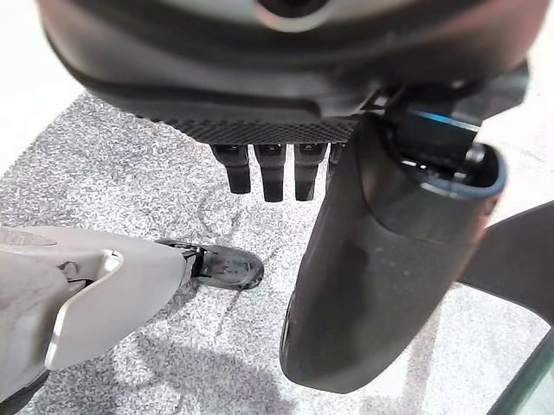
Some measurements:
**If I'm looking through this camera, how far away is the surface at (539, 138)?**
~67.3 centimeters

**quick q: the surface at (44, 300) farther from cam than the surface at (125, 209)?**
no

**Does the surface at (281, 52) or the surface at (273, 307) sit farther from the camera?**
the surface at (273, 307)

